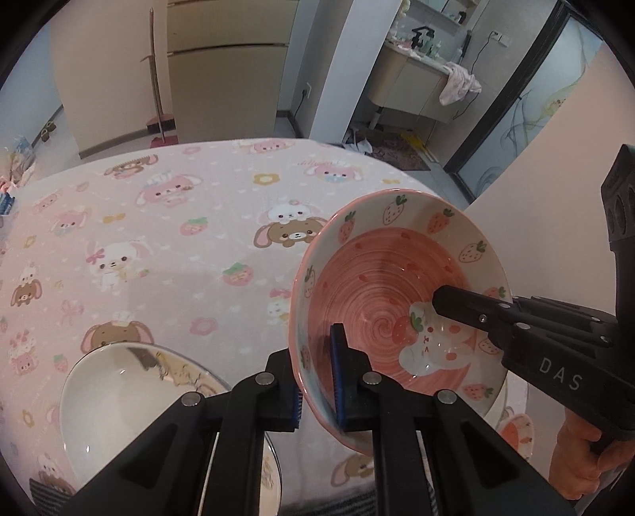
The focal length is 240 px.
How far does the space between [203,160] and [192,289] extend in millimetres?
199

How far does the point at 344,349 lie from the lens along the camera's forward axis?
9.7 centimetres

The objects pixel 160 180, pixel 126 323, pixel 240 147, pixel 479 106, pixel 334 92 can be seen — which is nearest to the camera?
pixel 126 323

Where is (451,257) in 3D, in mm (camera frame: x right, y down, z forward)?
(81, -6, 131)

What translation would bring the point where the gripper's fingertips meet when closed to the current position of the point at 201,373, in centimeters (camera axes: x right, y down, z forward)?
(-8.3, 4.1, 1.9)

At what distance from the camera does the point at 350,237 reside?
11.6cm

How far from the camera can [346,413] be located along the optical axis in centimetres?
6.7

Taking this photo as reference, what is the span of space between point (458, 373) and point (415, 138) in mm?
2381

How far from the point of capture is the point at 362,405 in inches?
2.70

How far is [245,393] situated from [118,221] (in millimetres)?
299

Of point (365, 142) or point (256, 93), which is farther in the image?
point (365, 142)

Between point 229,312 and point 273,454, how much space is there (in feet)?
0.453

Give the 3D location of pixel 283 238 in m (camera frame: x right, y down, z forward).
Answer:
(-0.039, -0.033, 0.276)

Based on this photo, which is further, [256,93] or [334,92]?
[334,92]

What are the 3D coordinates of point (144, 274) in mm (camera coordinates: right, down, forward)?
(-187, 7, 216)

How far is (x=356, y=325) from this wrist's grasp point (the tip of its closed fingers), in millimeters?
26

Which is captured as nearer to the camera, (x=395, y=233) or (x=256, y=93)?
(x=395, y=233)

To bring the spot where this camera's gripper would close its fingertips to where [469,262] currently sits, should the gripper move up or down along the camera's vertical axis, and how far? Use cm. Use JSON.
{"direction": "up", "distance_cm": 3.8}

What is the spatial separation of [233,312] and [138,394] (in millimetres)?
129

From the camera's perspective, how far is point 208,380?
0.150 meters

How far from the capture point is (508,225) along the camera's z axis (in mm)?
422

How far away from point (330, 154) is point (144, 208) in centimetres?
29.2

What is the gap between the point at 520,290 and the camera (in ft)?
1.354

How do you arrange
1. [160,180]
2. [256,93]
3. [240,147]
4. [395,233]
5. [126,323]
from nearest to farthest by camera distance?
1. [395,233]
2. [126,323]
3. [160,180]
4. [240,147]
5. [256,93]

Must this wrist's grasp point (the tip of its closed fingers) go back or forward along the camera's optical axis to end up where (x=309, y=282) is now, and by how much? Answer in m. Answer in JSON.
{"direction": "back", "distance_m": 0.036}

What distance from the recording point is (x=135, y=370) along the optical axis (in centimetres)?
15.1

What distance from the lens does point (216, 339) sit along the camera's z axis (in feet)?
0.688
